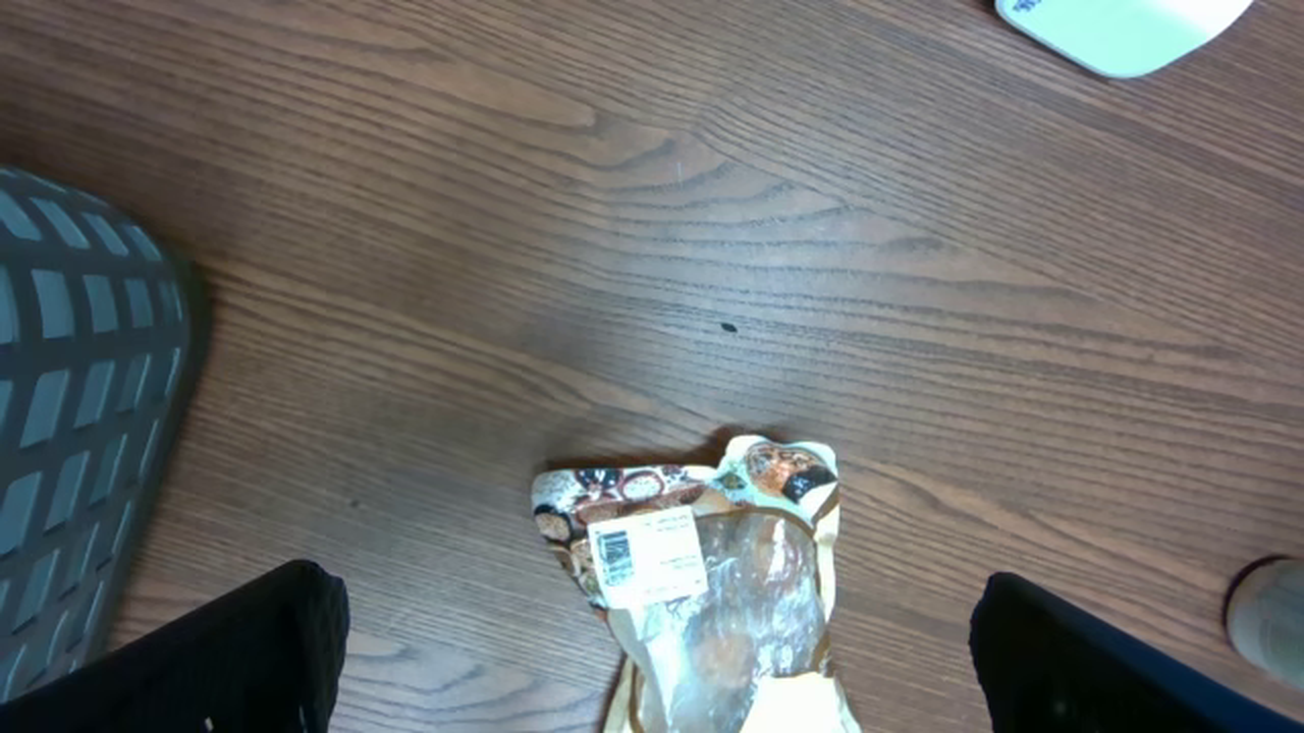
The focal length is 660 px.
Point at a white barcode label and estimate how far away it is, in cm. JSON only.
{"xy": [644, 546], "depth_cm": 30.7}
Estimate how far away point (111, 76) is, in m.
0.292
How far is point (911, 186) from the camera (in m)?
0.337
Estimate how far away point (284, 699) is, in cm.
8.5
